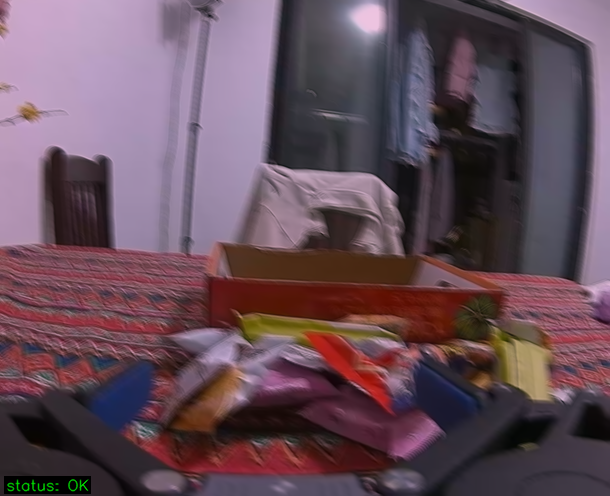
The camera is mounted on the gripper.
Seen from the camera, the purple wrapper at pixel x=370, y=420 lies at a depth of 24 centimetres.
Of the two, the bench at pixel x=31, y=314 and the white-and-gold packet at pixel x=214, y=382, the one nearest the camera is the white-and-gold packet.
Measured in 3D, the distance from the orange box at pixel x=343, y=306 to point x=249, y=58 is 194 centimetres.
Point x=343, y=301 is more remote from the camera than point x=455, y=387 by 28 centimetres.
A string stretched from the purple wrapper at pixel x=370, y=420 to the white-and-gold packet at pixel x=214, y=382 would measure 10 centimetres.
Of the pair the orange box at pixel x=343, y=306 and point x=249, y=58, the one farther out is point x=249, y=58.
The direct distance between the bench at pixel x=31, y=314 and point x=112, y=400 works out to 39 centimetres.
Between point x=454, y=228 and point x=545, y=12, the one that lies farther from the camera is point x=454, y=228.
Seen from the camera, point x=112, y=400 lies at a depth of 10 centimetres.
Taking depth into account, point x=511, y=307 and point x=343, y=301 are 41 centimetres apart.
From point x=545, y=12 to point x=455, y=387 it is 321 centimetres.
